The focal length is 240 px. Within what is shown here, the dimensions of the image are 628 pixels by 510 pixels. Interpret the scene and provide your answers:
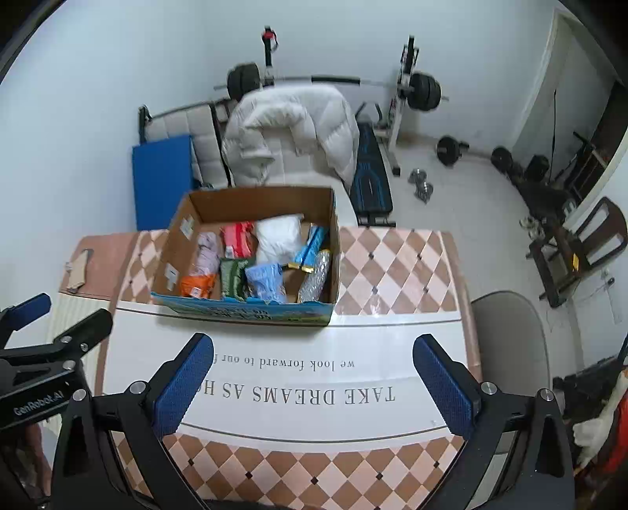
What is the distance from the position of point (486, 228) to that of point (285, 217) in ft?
5.137

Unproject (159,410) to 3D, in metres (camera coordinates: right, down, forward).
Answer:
(-0.055, 0.052, 0.061)

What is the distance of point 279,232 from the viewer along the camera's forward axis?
507 mm

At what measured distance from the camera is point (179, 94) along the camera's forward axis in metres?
0.967

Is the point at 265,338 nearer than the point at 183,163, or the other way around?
the point at 265,338

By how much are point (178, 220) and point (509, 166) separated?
2690 millimetres

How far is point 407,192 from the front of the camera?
152.5 centimetres

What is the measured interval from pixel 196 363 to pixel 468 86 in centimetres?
239.8

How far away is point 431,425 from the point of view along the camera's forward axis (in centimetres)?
35.2

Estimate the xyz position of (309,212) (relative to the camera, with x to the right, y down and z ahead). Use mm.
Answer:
(-9, -121, 559)

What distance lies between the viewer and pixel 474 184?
1644 millimetres

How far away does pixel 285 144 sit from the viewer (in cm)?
92.4

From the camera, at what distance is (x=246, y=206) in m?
0.543

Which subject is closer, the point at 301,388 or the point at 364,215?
the point at 301,388

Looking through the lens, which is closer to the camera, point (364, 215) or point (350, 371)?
point (350, 371)

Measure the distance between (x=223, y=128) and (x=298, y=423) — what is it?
1093mm

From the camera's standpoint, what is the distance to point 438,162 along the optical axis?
1765 mm

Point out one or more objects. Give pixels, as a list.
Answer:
- open cardboard box (334, 251)
